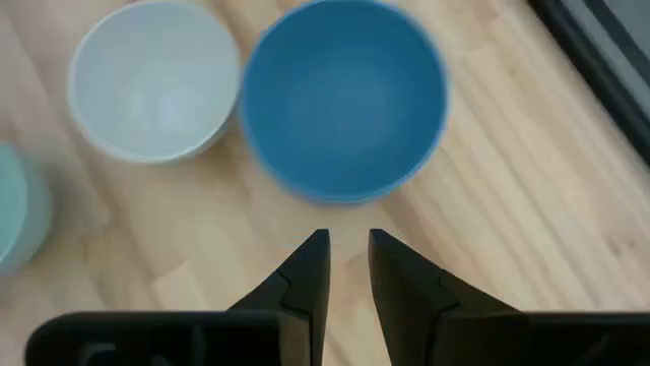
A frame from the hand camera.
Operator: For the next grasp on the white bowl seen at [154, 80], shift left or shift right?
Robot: For the white bowl seen at [154, 80], it's left.
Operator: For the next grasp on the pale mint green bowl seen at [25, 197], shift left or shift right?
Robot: For the pale mint green bowl seen at [25, 197], it's left.
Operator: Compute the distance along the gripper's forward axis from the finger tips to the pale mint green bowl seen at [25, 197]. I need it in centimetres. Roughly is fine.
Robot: That'd be 15 centimetres.
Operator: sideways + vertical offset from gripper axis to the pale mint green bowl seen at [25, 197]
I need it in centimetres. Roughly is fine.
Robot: To center the pale mint green bowl seen at [25, 197] on the tool axis, the gripper moves 26 centimetres left and 5 centimetres down.
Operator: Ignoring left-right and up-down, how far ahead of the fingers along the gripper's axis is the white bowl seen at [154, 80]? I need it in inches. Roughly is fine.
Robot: Something like 10 inches.
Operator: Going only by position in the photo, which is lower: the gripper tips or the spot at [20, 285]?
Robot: The spot at [20, 285] is lower in the photo.
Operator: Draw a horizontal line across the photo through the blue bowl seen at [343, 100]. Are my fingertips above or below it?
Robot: The fingertips appear below the blue bowl seen at [343, 100] in the photo.
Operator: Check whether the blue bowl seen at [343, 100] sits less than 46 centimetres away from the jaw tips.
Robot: yes
